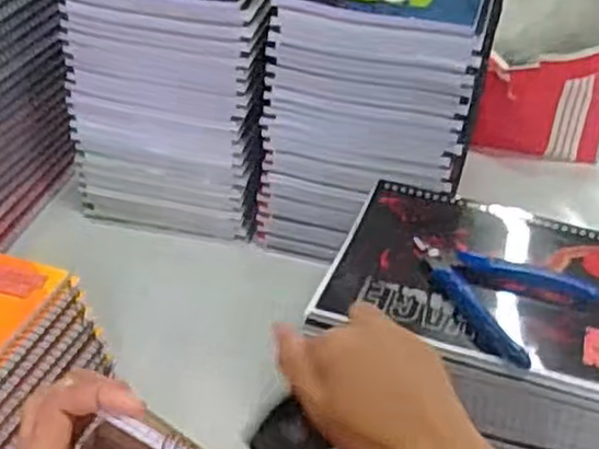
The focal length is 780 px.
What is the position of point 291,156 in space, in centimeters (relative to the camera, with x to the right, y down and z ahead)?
(-0.6, -5.5, 63.8)

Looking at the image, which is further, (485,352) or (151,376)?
(151,376)

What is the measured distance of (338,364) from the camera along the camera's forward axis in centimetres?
40.7

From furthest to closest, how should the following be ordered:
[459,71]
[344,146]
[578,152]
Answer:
[578,152]
[344,146]
[459,71]

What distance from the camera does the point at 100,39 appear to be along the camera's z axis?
0.617 metres

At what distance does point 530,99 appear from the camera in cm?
76.5

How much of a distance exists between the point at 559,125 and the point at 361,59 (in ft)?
0.998

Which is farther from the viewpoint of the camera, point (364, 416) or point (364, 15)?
point (364, 15)

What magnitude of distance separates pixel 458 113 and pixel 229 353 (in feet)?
0.825

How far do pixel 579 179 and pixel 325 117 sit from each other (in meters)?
0.335

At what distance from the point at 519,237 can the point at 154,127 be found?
1.015 ft

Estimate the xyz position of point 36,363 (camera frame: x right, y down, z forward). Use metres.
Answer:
(-0.164, 0.087, 0.483)

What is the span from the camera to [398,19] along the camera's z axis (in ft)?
1.851

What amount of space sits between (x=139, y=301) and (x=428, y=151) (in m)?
0.267

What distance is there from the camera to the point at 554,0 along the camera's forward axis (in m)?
0.910

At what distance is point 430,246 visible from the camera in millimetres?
534

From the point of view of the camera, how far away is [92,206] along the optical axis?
2.376 feet

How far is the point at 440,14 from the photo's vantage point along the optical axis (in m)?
0.561

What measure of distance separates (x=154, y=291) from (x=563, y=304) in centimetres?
33.7

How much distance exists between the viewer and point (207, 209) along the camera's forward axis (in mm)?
690

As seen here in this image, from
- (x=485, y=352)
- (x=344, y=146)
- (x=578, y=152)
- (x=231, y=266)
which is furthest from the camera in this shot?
(x=578, y=152)

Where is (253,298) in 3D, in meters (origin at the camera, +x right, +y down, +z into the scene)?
(-0.039, 0.063, 0.658)

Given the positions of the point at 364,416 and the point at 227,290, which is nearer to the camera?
the point at 364,416
